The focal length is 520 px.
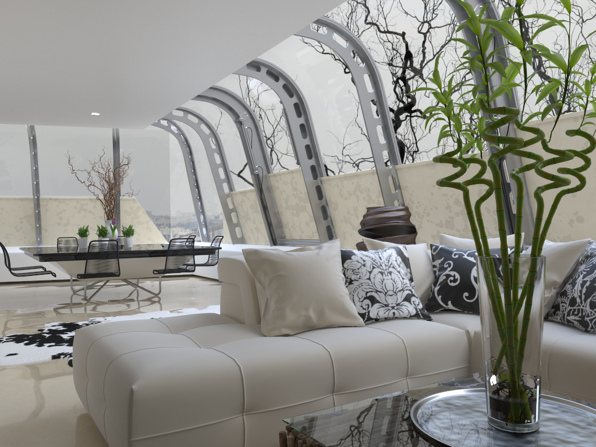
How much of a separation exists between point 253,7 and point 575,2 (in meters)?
2.53

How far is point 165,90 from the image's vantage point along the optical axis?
273 inches

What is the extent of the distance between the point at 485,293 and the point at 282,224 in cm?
710

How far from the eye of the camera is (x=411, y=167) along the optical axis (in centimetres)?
576

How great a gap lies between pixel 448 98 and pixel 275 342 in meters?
1.37

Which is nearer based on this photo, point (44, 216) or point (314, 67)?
point (314, 67)

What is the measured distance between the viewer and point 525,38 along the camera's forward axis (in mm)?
4327

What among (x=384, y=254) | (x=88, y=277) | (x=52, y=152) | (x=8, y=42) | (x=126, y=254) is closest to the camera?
(x=384, y=254)

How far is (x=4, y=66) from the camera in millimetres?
5812

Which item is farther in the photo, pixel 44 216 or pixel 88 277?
pixel 44 216

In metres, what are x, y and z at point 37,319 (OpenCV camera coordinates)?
(-3.04, 1.13, 6.03)

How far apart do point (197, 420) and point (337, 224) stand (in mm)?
5406

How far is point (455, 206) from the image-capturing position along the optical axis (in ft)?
17.8

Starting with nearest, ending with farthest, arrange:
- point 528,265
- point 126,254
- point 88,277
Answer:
point 528,265 < point 88,277 < point 126,254

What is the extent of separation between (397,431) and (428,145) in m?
4.42

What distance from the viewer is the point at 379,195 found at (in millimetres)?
6357

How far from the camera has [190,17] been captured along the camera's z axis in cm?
454

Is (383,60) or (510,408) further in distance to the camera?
(383,60)

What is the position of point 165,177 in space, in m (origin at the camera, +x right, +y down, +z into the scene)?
(-2.87, -1.00, 11.15)

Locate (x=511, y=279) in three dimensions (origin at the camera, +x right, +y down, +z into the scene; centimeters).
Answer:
(62, 16, 151)

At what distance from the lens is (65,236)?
10810 mm

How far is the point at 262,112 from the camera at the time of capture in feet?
26.7

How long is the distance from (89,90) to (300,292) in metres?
5.41
